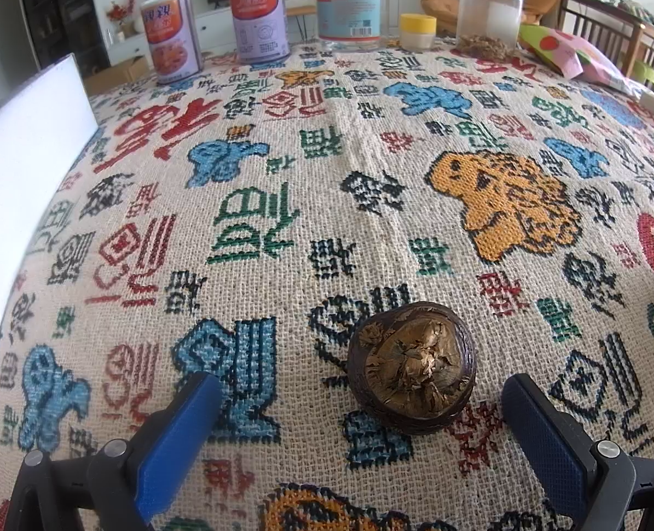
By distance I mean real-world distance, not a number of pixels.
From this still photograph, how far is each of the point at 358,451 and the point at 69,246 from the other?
0.209 meters

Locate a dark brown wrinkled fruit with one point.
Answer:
(412, 367)

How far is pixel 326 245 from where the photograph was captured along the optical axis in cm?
15.3

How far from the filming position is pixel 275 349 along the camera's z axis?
0.123 metres

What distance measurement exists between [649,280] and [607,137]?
0.596 feet

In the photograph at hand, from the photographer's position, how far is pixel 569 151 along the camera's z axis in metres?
0.199

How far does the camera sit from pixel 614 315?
0.373 feet

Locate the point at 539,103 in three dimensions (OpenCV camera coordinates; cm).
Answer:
(20.5, -16.5, 25.7)

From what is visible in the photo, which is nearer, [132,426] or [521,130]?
[132,426]

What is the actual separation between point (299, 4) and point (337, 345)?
8.864ft

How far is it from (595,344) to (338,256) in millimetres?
121

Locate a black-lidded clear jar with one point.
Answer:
[490,11]

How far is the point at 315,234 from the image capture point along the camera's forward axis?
15.9cm

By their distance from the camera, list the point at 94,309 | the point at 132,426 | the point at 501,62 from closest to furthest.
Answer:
the point at 132,426, the point at 94,309, the point at 501,62

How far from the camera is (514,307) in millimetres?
123

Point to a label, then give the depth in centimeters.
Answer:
[351,5], 30.2 centimeters

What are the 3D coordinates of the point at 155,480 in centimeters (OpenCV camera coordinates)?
(-4.3, 5.1, 6.2)

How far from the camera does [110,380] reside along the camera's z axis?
0.118 meters

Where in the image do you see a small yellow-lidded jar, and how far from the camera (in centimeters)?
(418, 30), 33.1 centimeters

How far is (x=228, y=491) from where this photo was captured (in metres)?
0.090

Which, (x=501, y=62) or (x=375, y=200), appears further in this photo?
(x=501, y=62)
